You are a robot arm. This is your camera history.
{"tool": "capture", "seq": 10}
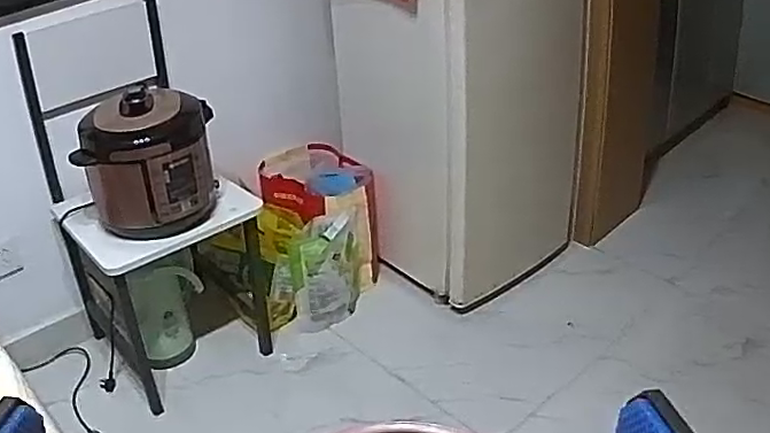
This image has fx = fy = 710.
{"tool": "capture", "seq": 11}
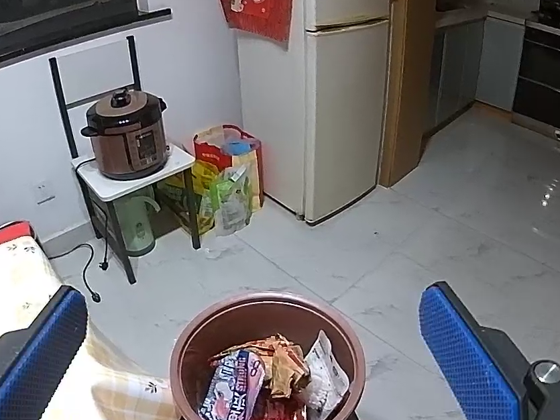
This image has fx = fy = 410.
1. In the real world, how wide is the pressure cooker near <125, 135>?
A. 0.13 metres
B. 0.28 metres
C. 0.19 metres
B.
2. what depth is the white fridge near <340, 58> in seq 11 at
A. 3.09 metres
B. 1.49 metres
B.
